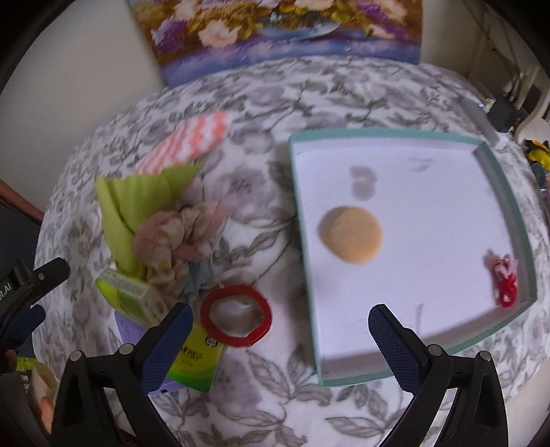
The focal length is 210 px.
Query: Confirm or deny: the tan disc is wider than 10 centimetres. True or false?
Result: false
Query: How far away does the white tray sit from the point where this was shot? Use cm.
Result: 17.5
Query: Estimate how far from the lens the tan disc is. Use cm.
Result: 16.6
